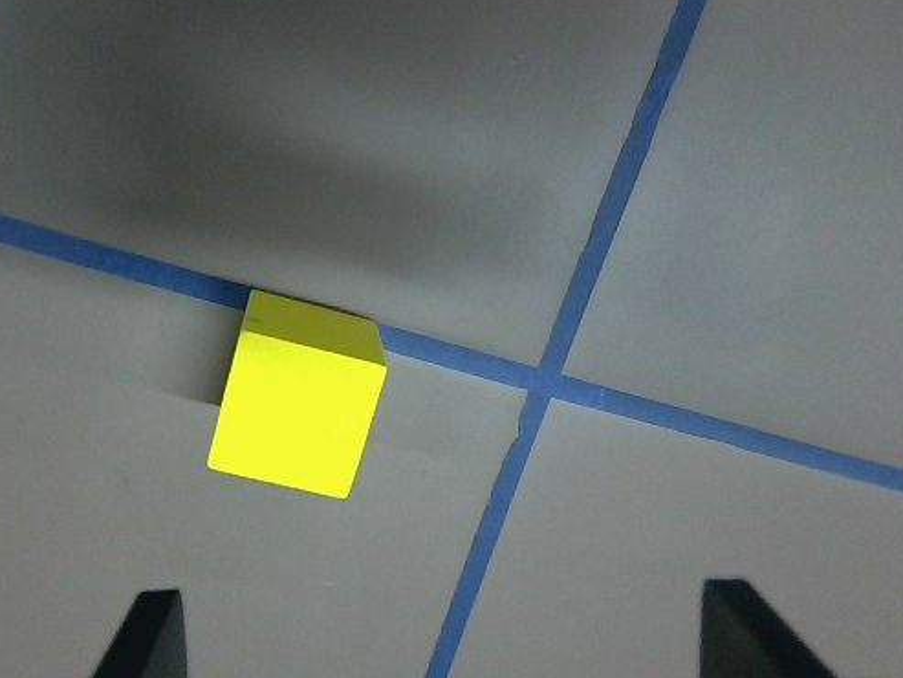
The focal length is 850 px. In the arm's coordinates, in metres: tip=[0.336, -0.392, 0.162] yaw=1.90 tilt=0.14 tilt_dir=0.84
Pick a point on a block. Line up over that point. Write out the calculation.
Block: at (297, 393)
Going straight down, the gripper lands at: (385, 389)
Error right in the picture ≈ -0.029 m
Error up in the picture ≈ 0.001 m
Picture right, in the arm's axes = (cos(yaw), sin(yaw)) = (cos(1.90), sin(1.90)) = (-0.323, 0.946)
Picture up, in the arm's axes = (-sin(yaw), cos(yaw)) = (-0.946, -0.323)
Move = error right * picture right + error up * picture up = -0.029 * (-0.323, 0.946) + 0.001 * (-0.946, -0.323) = (0.008, -0.028) m
Goal = tip + move = (0.336, -0.392) + (0.008, -0.028) = (0.344, -0.420) m
Distance to move = sqrt(0.008^2 + (-0.028)^2) = 0.029 m
Already lined up (within 0.02 m)? 0.029 >= 0.02, so no
